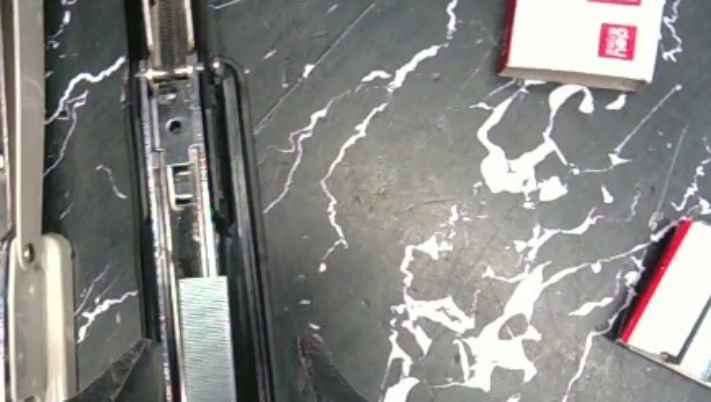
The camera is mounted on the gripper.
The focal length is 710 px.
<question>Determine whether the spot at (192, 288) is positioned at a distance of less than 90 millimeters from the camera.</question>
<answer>no</answer>
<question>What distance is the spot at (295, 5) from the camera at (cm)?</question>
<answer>Its depth is about 21.9 centimeters.</answer>
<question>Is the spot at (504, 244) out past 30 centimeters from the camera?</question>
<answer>no</answer>
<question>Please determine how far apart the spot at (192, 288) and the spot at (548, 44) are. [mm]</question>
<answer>The distance is about 118 millimeters.</answer>
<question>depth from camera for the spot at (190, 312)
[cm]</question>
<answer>Approximately 18.1 centimeters.</answer>
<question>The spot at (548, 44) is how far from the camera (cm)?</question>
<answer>It's about 20.8 centimeters away.</answer>
